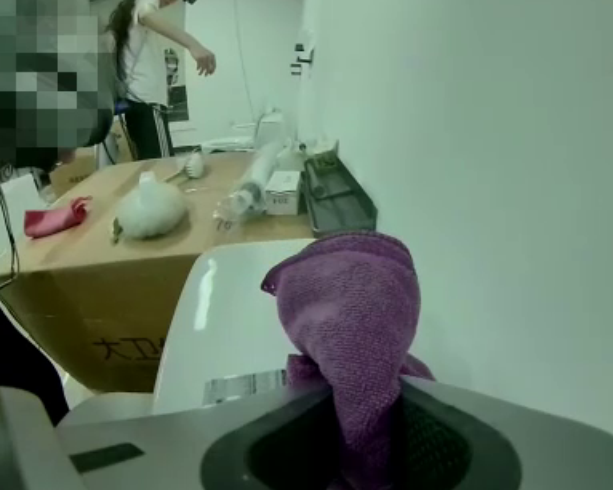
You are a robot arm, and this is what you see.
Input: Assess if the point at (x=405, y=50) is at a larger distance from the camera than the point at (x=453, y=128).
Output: yes
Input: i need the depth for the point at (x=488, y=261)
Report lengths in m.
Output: approximately 0.140 m
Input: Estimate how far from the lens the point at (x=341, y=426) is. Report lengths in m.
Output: approximately 0.080 m
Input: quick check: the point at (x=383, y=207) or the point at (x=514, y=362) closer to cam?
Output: the point at (x=514, y=362)
